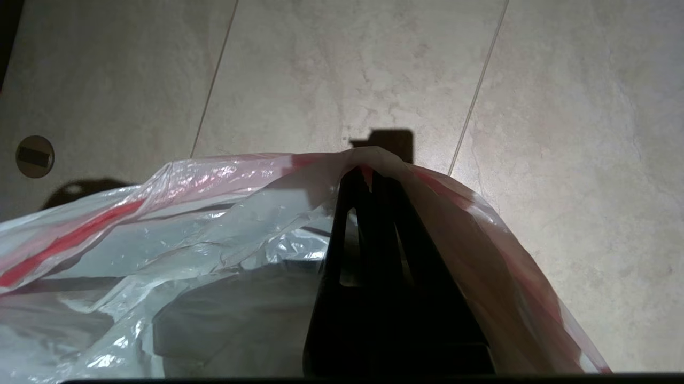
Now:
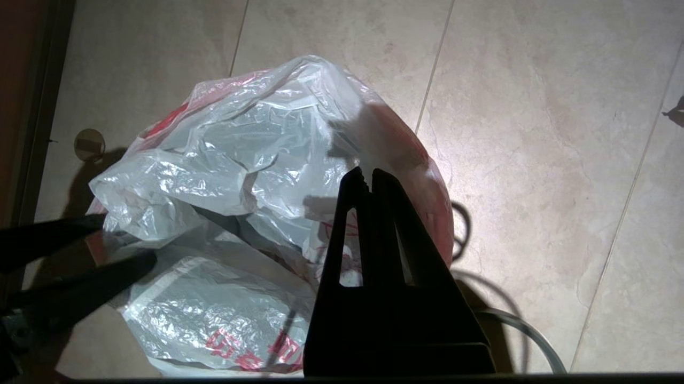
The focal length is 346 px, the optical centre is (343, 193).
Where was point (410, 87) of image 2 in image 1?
[447, 102]
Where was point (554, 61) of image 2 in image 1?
[648, 76]
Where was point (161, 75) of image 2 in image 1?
[128, 73]
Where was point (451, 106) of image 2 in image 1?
[502, 131]
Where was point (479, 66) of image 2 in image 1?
[542, 80]
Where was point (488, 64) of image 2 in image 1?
[554, 77]
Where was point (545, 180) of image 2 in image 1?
[629, 237]
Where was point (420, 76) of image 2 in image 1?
[462, 89]
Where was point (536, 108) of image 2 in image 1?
[620, 139]
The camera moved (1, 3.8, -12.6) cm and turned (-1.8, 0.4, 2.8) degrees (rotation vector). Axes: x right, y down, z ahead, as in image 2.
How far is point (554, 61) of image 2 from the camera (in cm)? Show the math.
Match in image 1: (648, 76)
Lens distortion: small
Corrected for the turn = (648, 76) rotated by (1.8, -0.4, -2.8) degrees = (641, 50)
Parallax in x = 641 - 554 = 87 px
Pixels from centre = 641 - 343 = 298 px
Depth = (focal length · move right - pixels from centre · move ahead) / parallax = (346 · 1 - 298 · (-12.6)) / 87 = (346 - (-3754.8)) / 87 = 4100.8 / 87 = 47.1 cm
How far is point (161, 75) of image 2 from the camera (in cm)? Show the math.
Match in image 1: (128, 73)
Lens distortion: small
Corrected for the turn = (128, 73) rotated by (1.8, -0.4, -2.8) degrees = (116, 71)
Parallax in x = 116 - 161 = -45 px
Pixels from centre = 116 - 343 = -227 px
Depth = (focal length · move right - pixels from centre · move ahead) / parallax = (346 · 1 - (-227) · (-12.6)) / (-45) = (346 - 2860.2) / (-45) = -2514.2 / (-45) = 55.9 cm
